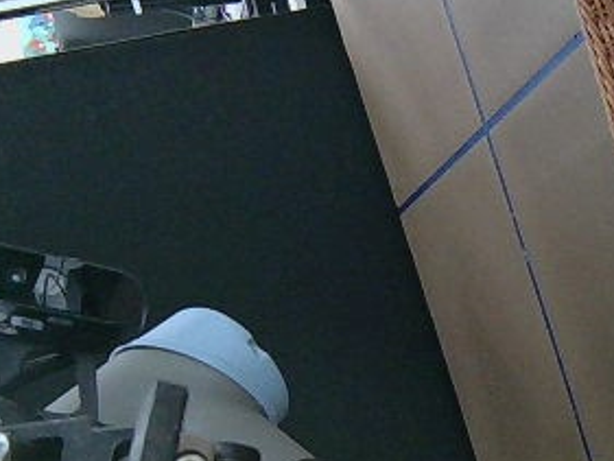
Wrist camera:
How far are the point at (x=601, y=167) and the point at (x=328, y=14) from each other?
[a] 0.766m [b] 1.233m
[a] 0.766m
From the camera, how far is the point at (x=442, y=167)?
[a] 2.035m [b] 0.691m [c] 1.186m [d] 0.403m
[c] 1.186m
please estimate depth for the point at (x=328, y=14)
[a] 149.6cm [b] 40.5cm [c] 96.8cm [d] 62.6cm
[a] 149.6cm
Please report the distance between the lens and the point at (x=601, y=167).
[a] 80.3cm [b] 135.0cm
[a] 80.3cm
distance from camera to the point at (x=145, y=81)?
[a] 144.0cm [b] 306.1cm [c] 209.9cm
[a] 144.0cm
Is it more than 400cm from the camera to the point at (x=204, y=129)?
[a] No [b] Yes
[a] No
